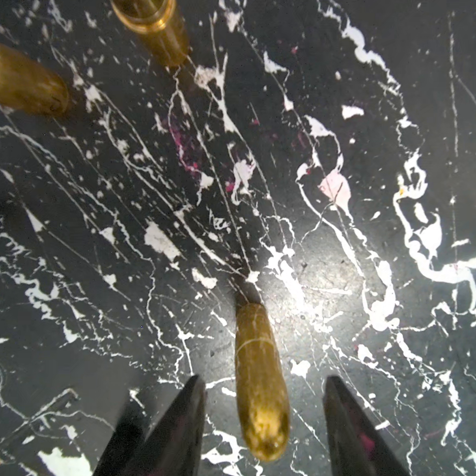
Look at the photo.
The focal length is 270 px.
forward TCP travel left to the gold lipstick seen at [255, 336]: 27 millimetres.
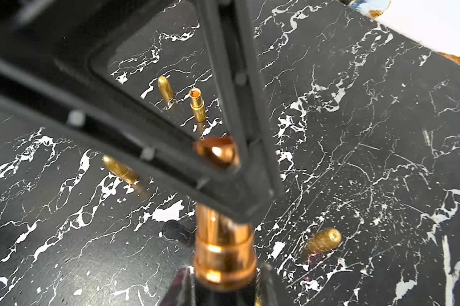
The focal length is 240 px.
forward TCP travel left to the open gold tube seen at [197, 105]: 267 millimetres.
